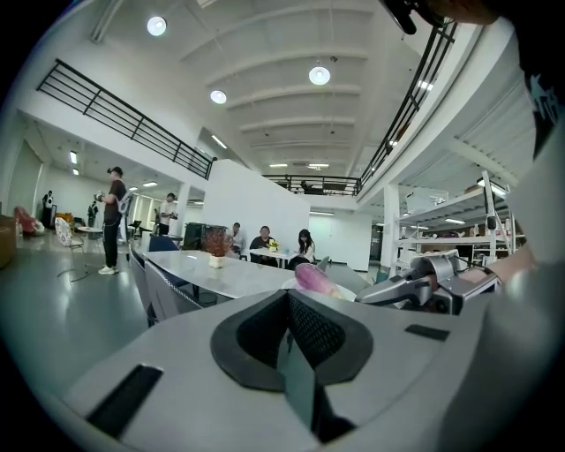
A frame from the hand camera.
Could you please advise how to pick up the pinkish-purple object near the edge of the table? Grip it gently around its middle and lift it slowly, so that it isn't squashed or dropped.
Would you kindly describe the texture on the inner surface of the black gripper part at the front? It has a fine, grid-like texture of small raised dots or bumps.
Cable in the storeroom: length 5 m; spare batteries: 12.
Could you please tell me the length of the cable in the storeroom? 5 m
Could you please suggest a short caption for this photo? A gripper's view of a bright, busy workspace
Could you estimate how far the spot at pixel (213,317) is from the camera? 6 cm
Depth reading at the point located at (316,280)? 24 cm
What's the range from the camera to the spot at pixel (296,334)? 9 cm
